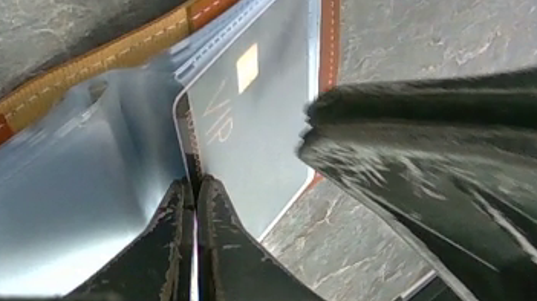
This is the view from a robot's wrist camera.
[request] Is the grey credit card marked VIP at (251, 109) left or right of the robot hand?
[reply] right
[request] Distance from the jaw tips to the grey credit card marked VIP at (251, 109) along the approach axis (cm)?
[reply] approximately 2.4 centimetres
